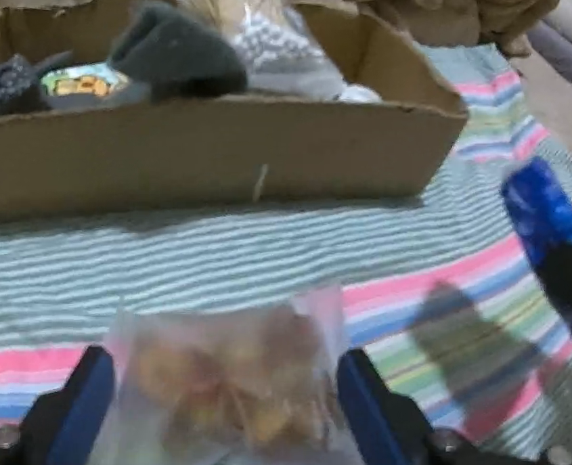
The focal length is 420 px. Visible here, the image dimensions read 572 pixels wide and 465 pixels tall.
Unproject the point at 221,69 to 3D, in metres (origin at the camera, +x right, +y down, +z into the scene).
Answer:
(-0.023, -0.062, 0.147)

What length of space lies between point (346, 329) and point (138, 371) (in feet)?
0.29

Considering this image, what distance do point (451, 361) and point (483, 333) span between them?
32 millimetres

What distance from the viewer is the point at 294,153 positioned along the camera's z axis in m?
0.19

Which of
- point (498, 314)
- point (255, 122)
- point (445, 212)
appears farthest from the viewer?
point (445, 212)

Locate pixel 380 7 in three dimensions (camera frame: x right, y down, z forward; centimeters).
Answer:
(11.7, -25.8, 42.4)

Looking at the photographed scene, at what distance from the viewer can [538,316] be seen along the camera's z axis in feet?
0.71

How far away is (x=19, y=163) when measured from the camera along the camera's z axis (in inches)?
5.66

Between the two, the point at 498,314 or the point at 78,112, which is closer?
the point at 78,112

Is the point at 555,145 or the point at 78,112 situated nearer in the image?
the point at 78,112

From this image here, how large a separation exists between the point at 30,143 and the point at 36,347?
0.08m

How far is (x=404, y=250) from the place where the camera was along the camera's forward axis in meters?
0.22

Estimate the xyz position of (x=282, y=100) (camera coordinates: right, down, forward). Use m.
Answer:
(0.000, -0.053, 0.160)

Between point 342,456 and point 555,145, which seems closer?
point 342,456

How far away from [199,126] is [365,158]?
89 millimetres

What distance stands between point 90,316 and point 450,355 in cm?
16.2

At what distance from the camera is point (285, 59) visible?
0.652ft

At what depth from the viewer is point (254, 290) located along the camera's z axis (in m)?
0.18

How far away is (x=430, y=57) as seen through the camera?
40.4cm

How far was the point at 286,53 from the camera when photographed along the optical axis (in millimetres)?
197

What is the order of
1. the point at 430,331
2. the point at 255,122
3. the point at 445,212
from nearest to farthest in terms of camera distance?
the point at 255,122 → the point at 430,331 → the point at 445,212

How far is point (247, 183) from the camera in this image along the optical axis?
7.80 inches
